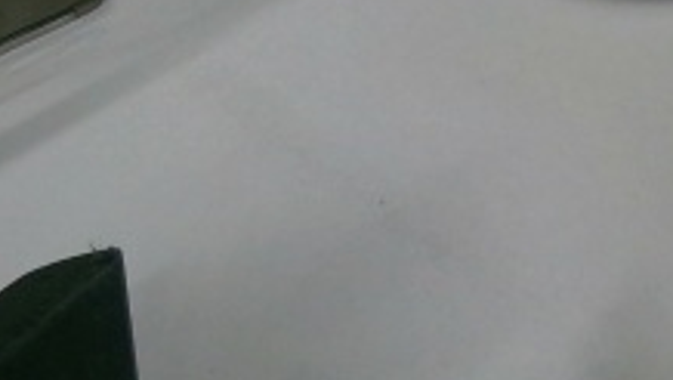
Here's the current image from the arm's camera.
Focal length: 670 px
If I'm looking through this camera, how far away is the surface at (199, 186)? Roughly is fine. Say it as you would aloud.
Fifteen centimetres.
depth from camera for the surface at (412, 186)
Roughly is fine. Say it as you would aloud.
Sixteen centimetres.
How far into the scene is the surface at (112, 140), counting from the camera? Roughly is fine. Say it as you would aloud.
Sixteen centimetres.
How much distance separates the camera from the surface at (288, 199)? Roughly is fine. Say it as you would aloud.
Fifteen centimetres.
